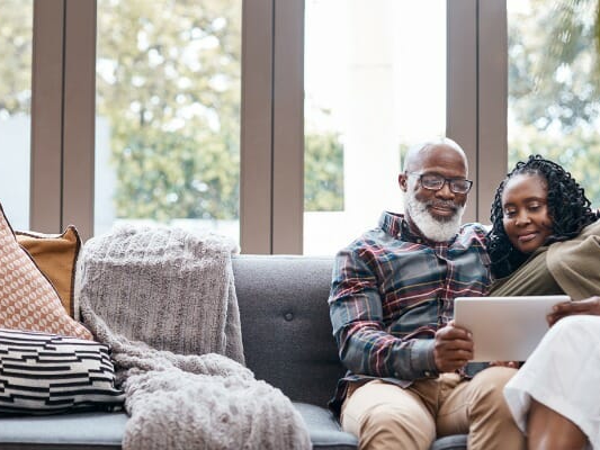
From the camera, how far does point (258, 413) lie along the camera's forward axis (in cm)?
205

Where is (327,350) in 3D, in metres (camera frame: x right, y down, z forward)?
(0.08, 0.36, 2.64)

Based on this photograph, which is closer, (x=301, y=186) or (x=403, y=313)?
(x=403, y=313)

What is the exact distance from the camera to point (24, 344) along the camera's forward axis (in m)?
2.23

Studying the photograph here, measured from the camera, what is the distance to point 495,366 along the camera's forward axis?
7.55ft

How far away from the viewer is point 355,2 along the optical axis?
3901 millimetres

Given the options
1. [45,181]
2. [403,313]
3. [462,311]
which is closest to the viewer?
[462,311]

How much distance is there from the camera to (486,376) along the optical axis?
216cm

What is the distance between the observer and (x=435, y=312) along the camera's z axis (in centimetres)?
248

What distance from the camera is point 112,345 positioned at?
245 cm

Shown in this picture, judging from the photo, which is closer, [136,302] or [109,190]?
[136,302]

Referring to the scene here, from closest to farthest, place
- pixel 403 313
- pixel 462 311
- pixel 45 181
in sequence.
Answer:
pixel 462 311 → pixel 403 313 → pixel 45 181

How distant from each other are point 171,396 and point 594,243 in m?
1.17

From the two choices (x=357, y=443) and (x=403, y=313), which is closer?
(x=357, y=443)

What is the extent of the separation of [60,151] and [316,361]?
1.69m

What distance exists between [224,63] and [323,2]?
49 centimetres

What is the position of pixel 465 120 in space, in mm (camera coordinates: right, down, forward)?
(697, -439, 3872)

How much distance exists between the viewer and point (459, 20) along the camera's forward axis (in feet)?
12.7

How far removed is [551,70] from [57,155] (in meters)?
2.11

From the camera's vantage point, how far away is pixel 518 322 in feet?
6.94

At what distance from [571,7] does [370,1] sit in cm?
88

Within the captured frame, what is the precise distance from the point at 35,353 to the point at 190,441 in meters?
0.49

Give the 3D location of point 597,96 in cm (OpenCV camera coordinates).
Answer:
(128, -55, 395)
